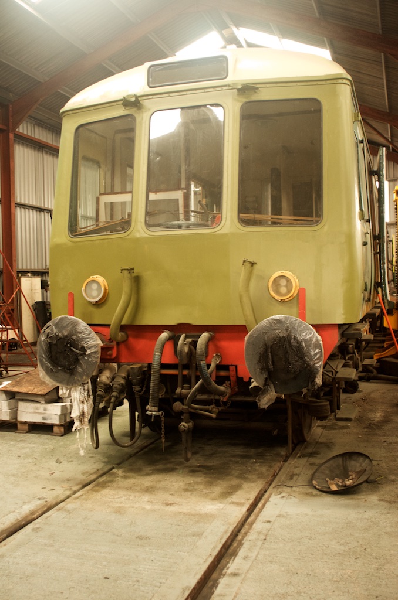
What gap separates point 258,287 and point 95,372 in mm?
1387

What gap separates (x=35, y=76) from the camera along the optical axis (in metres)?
12.5

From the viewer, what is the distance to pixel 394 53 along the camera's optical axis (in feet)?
29.9

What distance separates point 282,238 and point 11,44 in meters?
9.59

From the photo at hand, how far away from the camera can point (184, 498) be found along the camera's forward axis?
12.7 feet

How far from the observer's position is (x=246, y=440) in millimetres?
5223

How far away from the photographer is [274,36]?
1167cm

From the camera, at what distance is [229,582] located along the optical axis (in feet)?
9.04

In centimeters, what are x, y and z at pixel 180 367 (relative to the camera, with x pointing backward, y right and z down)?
(-414, -14, 51)

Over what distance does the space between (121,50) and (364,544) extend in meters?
11.7

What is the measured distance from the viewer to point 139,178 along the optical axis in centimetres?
430

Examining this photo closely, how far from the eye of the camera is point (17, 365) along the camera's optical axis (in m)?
9.12

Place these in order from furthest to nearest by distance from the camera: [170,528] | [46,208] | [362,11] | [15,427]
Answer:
[46,208]
[362,11]
[15,427]
[170,528]

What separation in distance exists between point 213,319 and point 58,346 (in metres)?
1.16

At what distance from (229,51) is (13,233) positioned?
1080cm

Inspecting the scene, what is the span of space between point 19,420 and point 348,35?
8.31 metres

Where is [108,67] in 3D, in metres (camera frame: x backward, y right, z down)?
(-12.66, -2.11, -5.41)

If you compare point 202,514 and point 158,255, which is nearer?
point 202,514

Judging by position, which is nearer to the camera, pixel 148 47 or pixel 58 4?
pixel 58 4

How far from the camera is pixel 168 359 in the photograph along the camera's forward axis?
167 inches

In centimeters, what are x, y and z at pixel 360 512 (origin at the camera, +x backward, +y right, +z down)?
(-355, 105, 139)

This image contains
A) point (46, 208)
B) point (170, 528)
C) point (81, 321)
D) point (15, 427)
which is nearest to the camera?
point (170, 528)

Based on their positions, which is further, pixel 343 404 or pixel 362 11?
pixel 362 11
